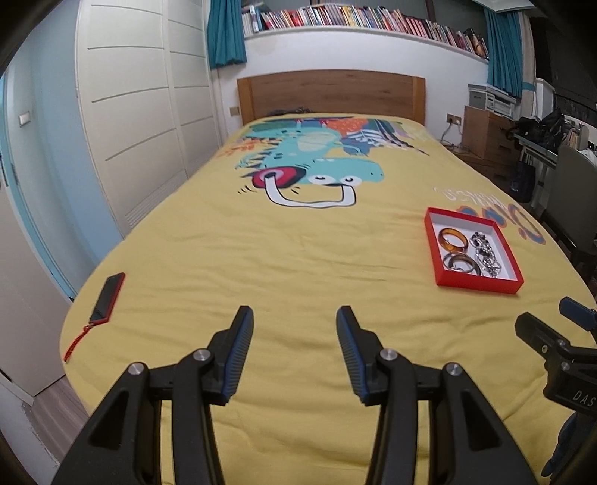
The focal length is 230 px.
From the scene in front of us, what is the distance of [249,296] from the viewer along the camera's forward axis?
0.377 metres

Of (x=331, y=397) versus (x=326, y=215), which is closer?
(x=331, y=397)

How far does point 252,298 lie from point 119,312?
1.010ft

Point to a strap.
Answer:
(77, 340)

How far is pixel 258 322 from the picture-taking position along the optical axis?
13.25 inches

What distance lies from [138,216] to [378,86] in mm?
1907

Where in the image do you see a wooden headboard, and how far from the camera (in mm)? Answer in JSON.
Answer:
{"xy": [331, 93], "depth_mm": 1499}

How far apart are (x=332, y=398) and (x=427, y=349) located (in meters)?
0.147

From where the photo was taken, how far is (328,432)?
202 mm

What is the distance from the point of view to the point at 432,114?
4.860 ft

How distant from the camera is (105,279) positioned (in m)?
0.457

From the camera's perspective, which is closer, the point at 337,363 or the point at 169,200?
the point at 337,363

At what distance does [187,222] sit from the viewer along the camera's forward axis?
0.606 meters

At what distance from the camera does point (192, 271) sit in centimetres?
43.8

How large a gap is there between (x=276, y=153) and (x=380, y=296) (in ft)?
2.804

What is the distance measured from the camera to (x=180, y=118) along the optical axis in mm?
1207

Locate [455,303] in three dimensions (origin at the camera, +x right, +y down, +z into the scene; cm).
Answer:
(26.6, 8.5, 30.7)

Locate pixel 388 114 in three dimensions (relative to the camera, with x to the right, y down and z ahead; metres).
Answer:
(0.767, -1.128, 1.524)

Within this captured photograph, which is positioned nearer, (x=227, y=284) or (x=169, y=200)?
(x=227, y=284)
